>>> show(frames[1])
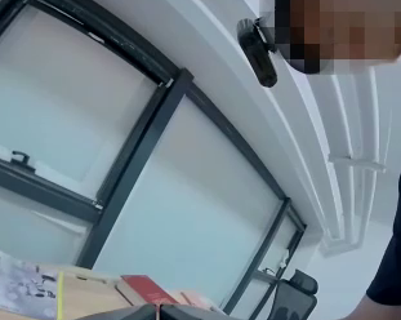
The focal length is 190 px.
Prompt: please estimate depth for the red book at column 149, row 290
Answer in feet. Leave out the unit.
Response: 1.9

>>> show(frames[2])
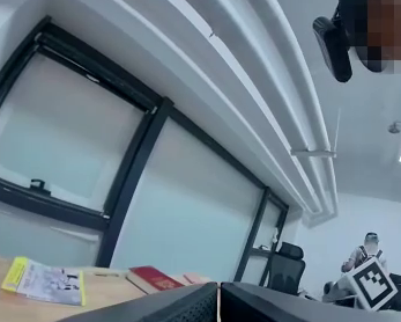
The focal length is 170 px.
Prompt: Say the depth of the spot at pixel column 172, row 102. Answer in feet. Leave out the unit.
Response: 4.1

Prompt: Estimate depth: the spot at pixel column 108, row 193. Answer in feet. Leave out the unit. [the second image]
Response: 3.4

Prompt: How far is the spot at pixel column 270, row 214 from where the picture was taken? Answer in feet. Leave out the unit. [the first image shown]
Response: 6.8

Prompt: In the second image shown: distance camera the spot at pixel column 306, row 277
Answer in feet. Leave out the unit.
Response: 8.7

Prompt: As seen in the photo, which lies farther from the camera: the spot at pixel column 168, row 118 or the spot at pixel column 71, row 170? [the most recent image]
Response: spot at pixel column 168, row 118

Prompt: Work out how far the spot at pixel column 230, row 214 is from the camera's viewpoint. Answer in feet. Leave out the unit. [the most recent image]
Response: 6.1

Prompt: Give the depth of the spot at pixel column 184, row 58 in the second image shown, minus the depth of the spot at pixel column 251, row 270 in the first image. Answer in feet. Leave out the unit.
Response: -3.0

